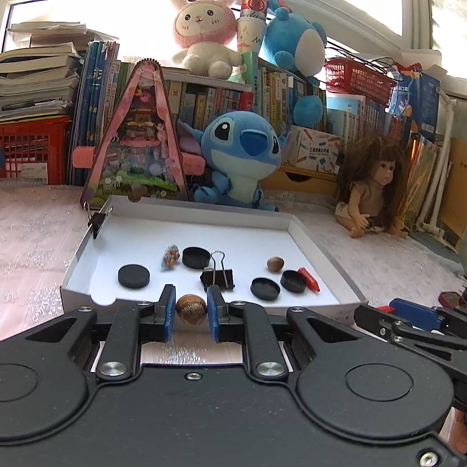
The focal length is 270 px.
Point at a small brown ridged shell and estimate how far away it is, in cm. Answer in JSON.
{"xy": [192, 310], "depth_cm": 12.8}
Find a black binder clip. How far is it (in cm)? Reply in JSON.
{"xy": [217, 276], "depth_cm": 28.5}
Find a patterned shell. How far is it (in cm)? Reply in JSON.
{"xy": [171, 256], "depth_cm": 30.5}
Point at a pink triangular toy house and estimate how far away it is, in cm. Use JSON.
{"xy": [138, 144], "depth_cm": 41.5}
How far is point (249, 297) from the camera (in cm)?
27.9
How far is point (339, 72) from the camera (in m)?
0.565
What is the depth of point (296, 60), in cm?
51.9
